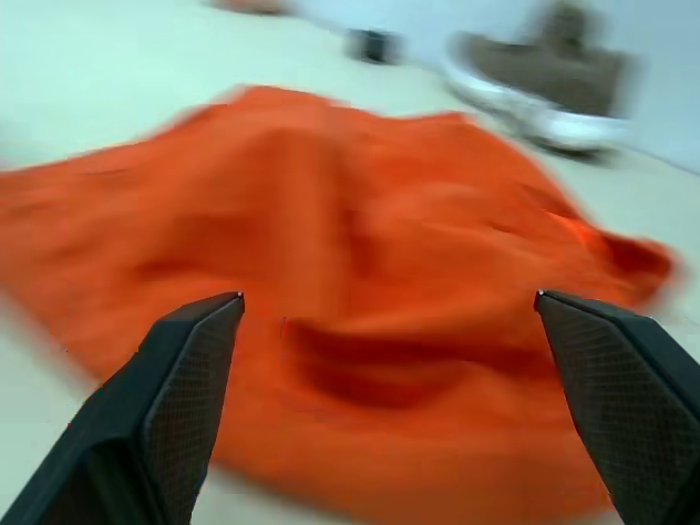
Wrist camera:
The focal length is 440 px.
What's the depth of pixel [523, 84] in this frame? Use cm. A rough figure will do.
That's 52 centimetres.
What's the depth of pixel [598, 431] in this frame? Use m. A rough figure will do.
Somewhere near 0.08 metres.
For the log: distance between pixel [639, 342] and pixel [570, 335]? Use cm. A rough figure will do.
Around 2 centimetres.
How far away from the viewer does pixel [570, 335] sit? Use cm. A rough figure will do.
Around 9 centimetres.
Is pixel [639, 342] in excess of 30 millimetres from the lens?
Yes
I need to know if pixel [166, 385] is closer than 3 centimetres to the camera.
No
